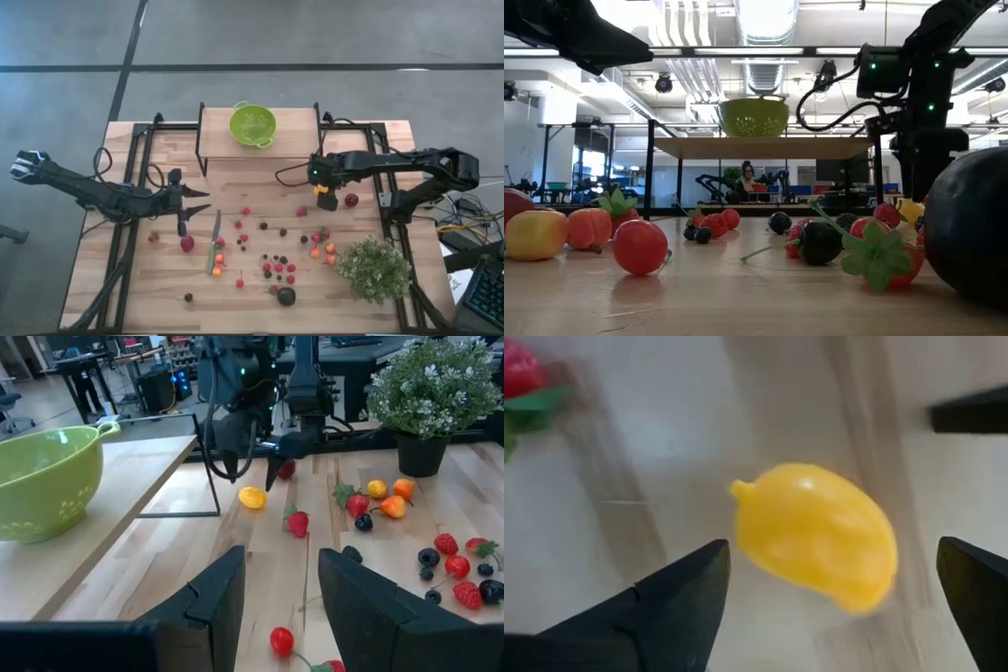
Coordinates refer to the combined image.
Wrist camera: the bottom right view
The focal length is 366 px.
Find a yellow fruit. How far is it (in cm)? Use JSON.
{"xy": [815, 549], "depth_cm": 11.8}
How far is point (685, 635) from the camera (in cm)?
7.6
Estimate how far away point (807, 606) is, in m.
0.148
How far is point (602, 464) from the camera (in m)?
0.128
